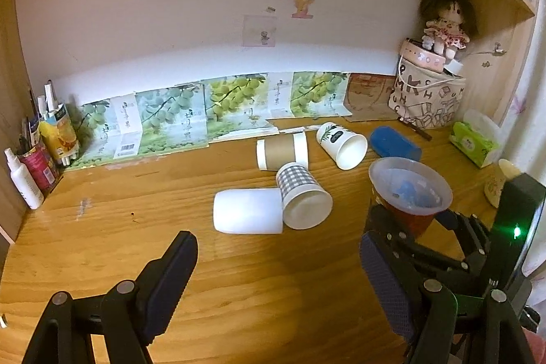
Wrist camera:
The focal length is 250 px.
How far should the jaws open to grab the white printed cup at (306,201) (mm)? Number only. 57
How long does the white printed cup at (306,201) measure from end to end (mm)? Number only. 94
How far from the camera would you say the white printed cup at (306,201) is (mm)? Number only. 336
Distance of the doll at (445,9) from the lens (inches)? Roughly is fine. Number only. 18
